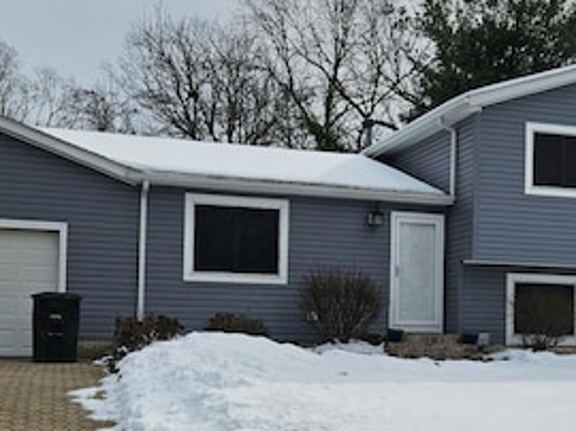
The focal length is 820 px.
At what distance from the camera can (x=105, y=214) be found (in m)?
14.2

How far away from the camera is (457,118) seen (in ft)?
50.6

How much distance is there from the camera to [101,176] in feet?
46.8

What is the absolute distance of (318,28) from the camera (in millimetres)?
30037

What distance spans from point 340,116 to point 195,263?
1579 centimetres

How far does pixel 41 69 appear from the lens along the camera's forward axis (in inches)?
1238

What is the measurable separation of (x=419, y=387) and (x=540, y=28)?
1891 centimetres

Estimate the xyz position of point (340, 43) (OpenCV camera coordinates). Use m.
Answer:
(1.91, -6.01, 29.73)

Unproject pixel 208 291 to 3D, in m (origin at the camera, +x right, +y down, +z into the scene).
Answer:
(-1.37, 1.33, 14.39)

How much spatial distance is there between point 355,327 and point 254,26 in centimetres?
1858

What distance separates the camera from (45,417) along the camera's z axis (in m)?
7.42

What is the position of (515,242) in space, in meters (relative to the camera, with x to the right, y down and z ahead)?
(4.13, 0.48, 14.67)

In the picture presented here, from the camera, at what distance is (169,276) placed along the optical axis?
14.3 meters

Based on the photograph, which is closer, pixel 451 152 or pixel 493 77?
pixel 451 152

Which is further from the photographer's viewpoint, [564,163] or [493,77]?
[493,77]

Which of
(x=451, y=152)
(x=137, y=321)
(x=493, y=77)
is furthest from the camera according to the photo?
(x=493, y=77)

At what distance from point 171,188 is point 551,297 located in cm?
728

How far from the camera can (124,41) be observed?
31.3 m

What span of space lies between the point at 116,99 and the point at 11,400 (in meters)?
24.0

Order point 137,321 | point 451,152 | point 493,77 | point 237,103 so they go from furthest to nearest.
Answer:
point 237,103
point 493,77
point 451,152
point 137,321

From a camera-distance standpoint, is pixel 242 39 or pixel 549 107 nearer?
pixel 549 107

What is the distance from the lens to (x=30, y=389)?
9.13 meters

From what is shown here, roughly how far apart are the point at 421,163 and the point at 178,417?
1165 cm
